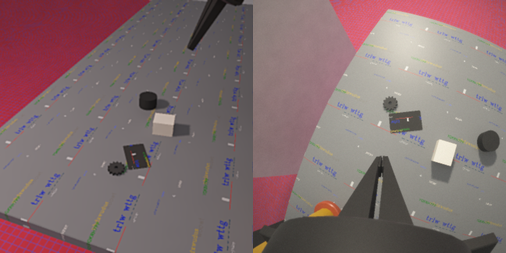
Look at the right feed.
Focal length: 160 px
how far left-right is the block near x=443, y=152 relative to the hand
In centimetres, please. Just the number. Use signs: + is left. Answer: -12.9
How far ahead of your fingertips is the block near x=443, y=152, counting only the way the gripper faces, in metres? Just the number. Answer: 0.203
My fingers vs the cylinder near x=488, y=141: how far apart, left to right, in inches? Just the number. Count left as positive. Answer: -9.9
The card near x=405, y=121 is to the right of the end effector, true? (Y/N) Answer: Y.
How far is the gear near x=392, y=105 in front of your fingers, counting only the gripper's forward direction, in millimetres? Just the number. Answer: 302
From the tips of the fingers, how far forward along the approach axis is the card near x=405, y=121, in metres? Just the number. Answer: 0.284
